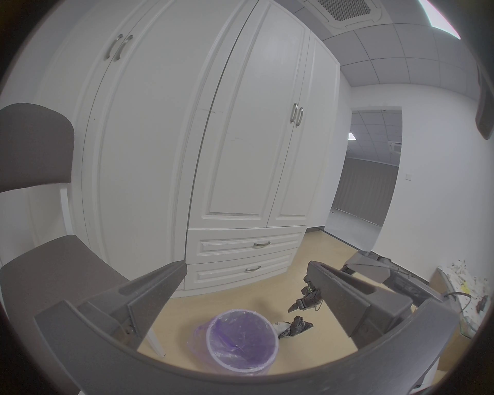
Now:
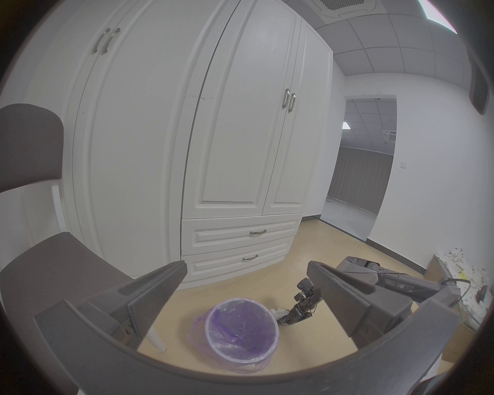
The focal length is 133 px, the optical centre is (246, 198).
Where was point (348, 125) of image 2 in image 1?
[354, 136]
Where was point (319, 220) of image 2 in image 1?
[323, 232]
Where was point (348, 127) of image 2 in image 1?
[354, 138]
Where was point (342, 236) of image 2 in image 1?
[346, 248]
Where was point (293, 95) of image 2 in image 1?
[301, 109]
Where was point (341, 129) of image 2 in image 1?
[346, 140]
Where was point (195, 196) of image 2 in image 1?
[202, 207]
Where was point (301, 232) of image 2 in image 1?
[304, 244]
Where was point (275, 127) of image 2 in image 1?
[283, 141]
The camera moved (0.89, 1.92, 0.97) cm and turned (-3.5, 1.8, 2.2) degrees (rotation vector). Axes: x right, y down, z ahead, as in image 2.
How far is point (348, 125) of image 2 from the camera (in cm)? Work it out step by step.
Same point in image 1: (354, 136)
Lens distortion: too large to triangulate
Depth ≈ 362.6 cm
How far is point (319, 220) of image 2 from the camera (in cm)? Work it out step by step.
Same point in image 1: (323, 232)
Lens distortion: too large to triangulate
Depth ≈ 233.3 cm
